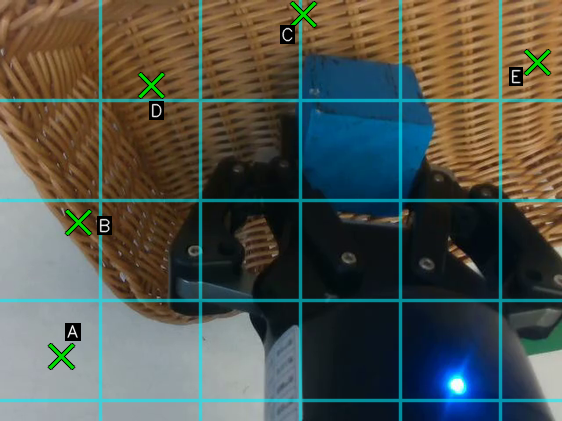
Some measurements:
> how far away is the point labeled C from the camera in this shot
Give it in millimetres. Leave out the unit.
251
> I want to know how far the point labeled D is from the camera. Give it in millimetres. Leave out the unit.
271
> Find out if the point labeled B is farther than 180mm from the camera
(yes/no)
Yes
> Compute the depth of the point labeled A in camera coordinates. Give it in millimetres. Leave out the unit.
435
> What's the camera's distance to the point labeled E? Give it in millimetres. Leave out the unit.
276
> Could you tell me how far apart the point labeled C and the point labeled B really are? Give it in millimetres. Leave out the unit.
146
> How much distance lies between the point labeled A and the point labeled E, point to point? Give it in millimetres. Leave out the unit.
397
